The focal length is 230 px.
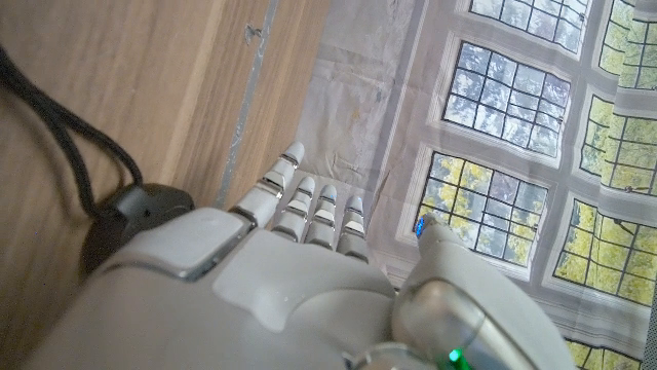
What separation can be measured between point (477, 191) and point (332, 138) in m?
0.325

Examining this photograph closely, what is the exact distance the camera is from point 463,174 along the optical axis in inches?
18.92

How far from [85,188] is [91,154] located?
0.017m

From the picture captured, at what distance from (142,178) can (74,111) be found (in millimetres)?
35

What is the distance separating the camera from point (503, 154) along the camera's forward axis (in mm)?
488

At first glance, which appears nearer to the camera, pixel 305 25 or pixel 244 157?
pixel 244 157

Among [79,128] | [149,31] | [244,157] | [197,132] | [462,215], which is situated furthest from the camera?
[462,215]

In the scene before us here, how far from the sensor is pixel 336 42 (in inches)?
19.73

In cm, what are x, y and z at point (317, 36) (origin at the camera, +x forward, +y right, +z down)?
(46.6, -3.1, -29.6)

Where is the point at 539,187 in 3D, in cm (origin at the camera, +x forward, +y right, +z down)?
(49.4, 44.8, -1.1)

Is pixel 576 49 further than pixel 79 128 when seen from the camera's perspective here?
Yes

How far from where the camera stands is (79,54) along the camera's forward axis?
0.085 m

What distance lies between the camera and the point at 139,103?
0.372ft

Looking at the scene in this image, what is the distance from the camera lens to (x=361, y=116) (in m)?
0.487

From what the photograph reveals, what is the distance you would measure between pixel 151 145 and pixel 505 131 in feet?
1.986

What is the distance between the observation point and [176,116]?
14.1 cm

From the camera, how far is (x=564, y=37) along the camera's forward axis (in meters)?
0.509

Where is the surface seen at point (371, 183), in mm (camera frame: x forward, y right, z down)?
(478, 80, -19)

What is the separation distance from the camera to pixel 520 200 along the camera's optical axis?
490mm

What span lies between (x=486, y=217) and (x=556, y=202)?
168 mm

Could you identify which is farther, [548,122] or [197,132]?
[548,122]

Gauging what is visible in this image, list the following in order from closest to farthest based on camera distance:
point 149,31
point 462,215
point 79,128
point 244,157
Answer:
1. point 79,128
2. point 149,31
3. point 244,157
4. point 462,215

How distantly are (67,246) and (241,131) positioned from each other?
162 mm
